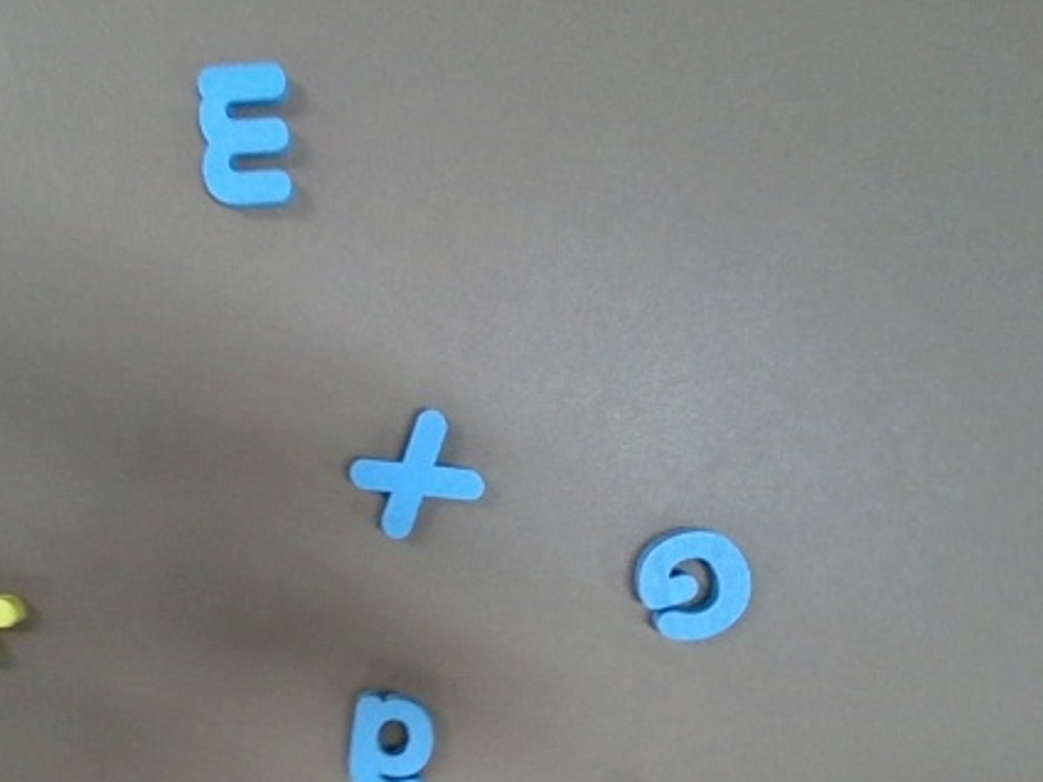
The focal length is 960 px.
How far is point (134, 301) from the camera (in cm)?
27.3
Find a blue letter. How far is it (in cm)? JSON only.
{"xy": [382, 773], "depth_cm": 28.6}
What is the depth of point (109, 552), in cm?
28.4
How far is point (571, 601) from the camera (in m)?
0.28
